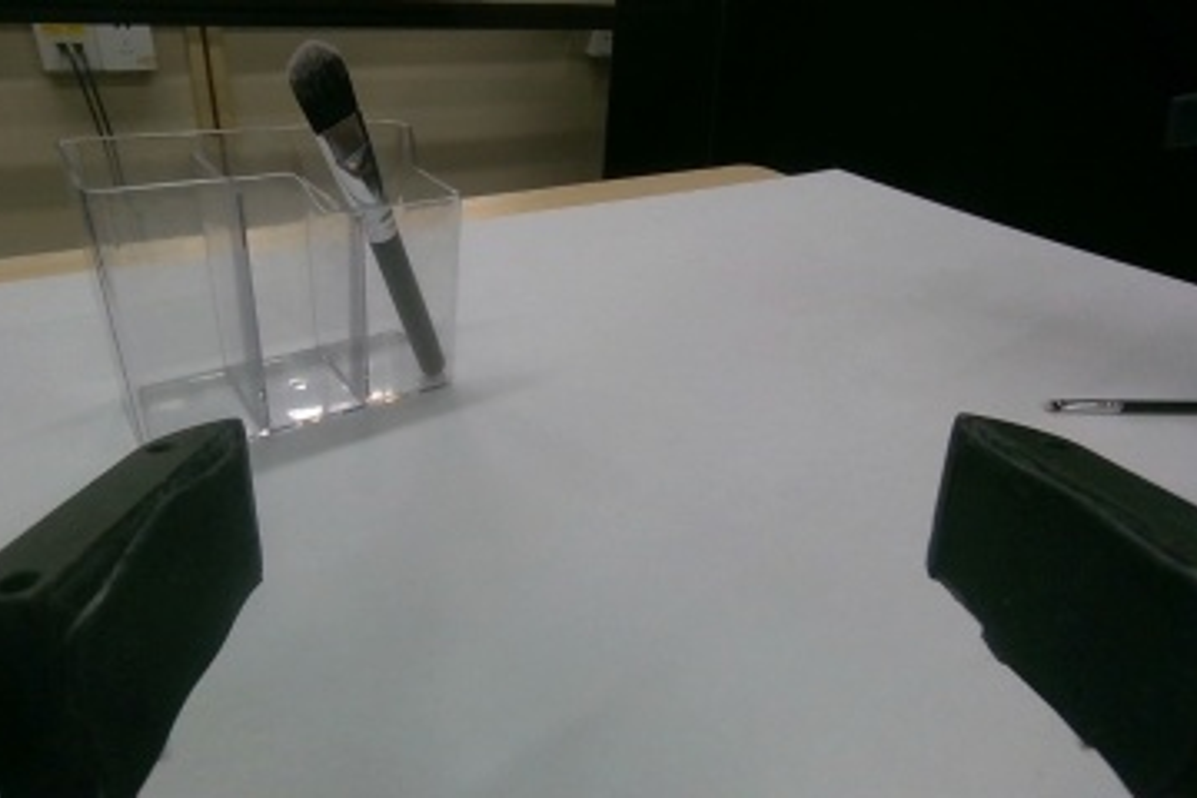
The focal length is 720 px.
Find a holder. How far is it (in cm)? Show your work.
Position in the image: (261, 337)
Endpoints: (102, 289), (457, 269)
Apparent size = √((457 − 102)² + (289 − 269)²) = 356 px
Physical size ≈ 12.5 cm
Depth = focal length × physical size / apparent size = 720 × 12.5 / 356 = 25.3 cm
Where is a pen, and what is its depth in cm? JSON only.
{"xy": [1062, 407], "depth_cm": 34.6}
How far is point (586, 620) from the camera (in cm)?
21.7
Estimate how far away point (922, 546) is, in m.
0.257
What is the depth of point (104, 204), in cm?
20.9
